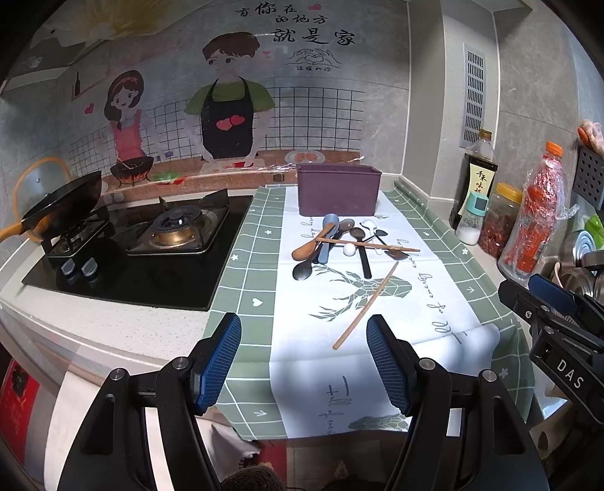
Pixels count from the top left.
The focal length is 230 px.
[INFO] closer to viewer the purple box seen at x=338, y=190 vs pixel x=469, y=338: Pixel x=469, y=338.
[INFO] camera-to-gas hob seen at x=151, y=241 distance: 421mm.
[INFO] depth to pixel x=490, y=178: 386mm.
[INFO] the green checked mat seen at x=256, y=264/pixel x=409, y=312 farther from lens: The green checked mat seen at x=256, y=264.
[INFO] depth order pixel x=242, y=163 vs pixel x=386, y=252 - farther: Pixel x=242, y=163.
